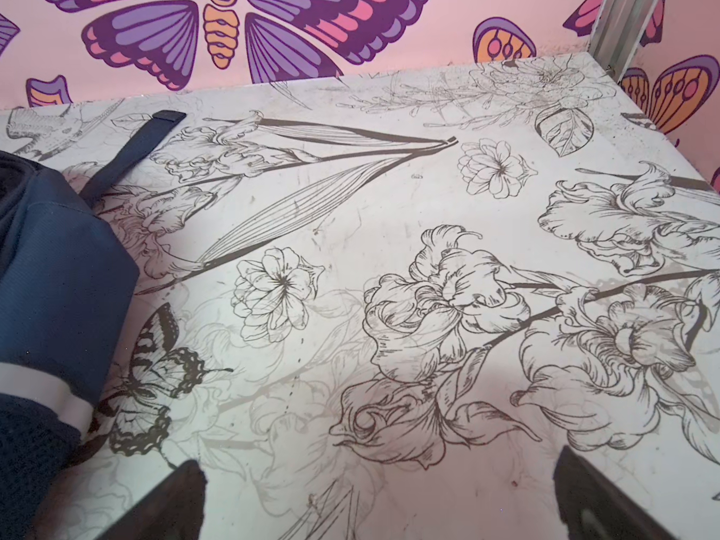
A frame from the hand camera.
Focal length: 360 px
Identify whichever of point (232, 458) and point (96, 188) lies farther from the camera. point (96, 188)
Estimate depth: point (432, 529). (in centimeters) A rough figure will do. 14 centimeters
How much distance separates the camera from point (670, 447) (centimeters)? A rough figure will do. 15 centimeters
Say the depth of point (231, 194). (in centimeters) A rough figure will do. 27 centimeters
